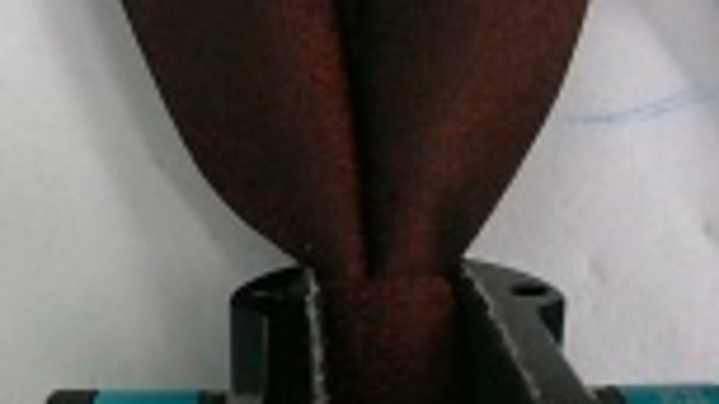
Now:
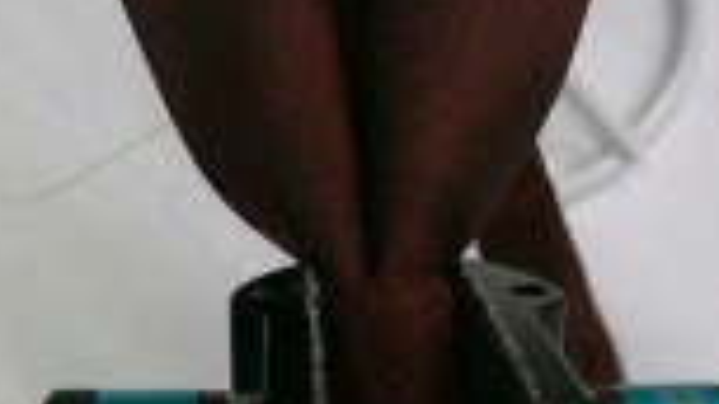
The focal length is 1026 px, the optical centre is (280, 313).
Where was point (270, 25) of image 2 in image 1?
moved
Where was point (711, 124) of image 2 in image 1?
out of view
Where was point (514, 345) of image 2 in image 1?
on the gripper
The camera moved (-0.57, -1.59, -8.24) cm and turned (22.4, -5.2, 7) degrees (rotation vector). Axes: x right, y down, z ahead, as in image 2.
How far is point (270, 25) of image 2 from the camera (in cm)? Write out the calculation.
Match in image 1: it moved, so can't triangulate
Estimated depth ≈ 9.4 cm
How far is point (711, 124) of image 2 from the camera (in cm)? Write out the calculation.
Match in image 1: out of view, so can't triangulate
Estimated depth ≈ 23.8 cm
